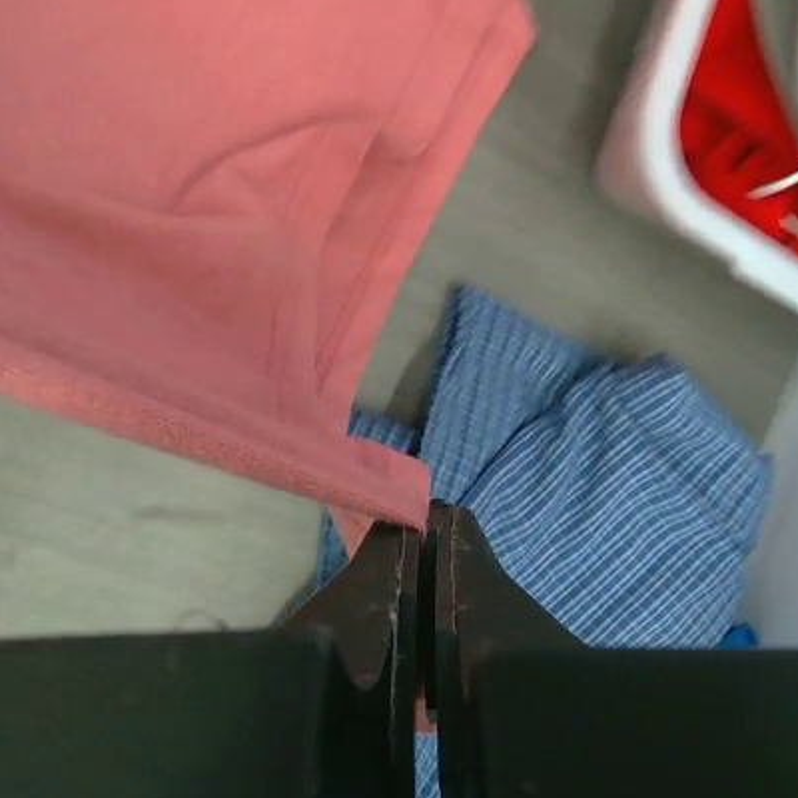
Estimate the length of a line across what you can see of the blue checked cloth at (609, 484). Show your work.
True size ≈ 19.6 cm
Edge pixels: (444, 337), (739, 599)
Apparent size = sqrt((739 - 444)^2 + (599 - 337)^2) = 395 px
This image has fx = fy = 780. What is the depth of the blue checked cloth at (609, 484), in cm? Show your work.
Depth = focal length * true size / apparent size = 780 * 19.6 / 395 = 38.7 cm
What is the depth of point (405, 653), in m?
0.07
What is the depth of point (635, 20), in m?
0.40
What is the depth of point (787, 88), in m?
0.32
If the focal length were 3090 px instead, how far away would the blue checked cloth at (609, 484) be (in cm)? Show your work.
Depth = focal length * true size / apparent size = 3090 * 19.6 / 395 = 153.3 cm
